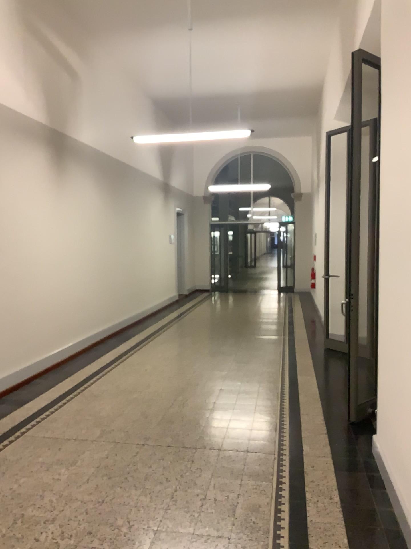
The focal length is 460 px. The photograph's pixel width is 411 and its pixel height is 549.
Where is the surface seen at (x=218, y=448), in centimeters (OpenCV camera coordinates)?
(10, 134, 341)

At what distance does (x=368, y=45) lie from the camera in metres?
3.83

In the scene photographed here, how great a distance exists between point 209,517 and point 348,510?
799 millimetres

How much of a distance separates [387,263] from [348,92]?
1678mm

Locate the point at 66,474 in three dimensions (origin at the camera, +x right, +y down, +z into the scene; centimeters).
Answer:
(-92, 137, 304)

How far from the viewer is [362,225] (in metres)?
3.76

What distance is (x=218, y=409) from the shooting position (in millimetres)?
4191

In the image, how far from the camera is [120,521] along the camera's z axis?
8.36 feet

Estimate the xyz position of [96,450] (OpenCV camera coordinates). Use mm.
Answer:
(-801, 1343, 3379)

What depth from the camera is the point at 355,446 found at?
342cm

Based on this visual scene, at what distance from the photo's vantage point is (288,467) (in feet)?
10.2

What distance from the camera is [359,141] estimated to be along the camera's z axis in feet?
12.3

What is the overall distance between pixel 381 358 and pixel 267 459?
1.06 meters

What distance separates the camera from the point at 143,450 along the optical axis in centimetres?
338

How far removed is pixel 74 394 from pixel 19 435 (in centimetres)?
95

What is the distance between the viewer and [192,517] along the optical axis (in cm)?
258
